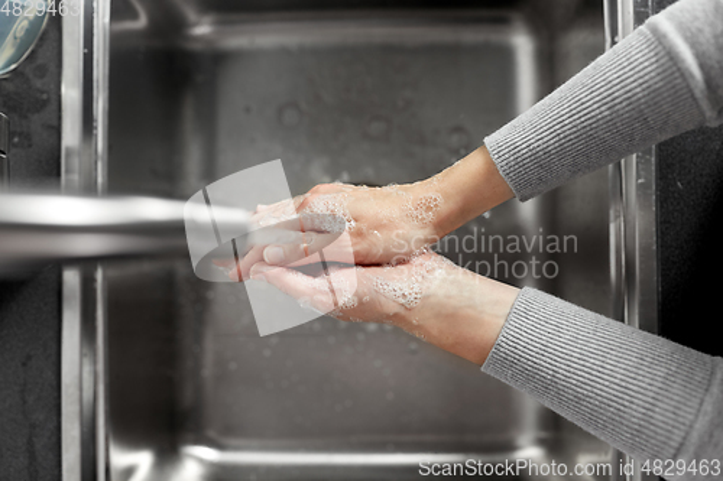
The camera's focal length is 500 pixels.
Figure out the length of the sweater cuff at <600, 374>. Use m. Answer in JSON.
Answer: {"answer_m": 0.155}
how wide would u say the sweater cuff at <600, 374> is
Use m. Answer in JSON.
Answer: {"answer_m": 0.081}
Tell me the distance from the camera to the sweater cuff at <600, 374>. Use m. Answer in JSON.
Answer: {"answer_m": 0.363}
